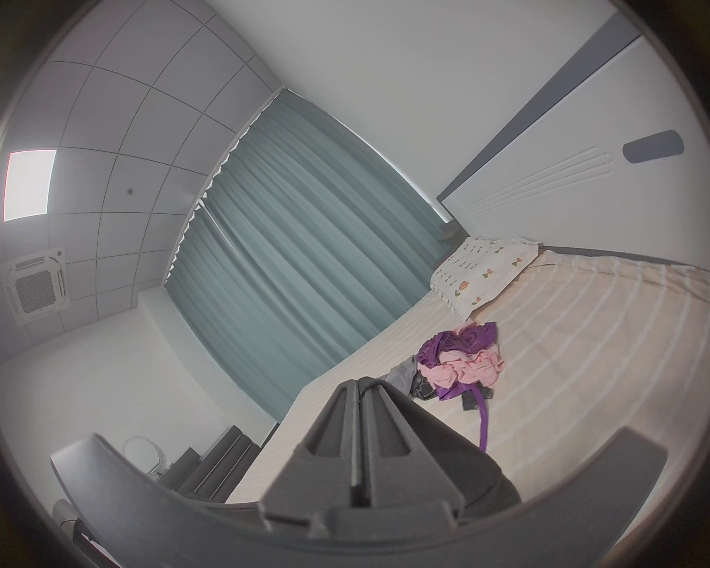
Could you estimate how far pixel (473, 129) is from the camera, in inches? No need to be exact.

From where the picture was taken, pixel (473, 129) is about 18 inches away.

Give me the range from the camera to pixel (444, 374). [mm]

The z-distance from the camera to pixel (444, 374) is 490 millimeters.

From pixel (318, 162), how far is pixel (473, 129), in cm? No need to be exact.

The Euclidean distance from pixel (318, 162) to pixel (473, 129) measures 148 centimeters.

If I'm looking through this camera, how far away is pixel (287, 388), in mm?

The range from the camera to pixel (287, 388) is 2170 millimeters.

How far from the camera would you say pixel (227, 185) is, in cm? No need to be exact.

The distance between the lens and pixel (227, 185) is 178 centimeters.

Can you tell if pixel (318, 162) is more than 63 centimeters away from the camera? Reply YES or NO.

YES

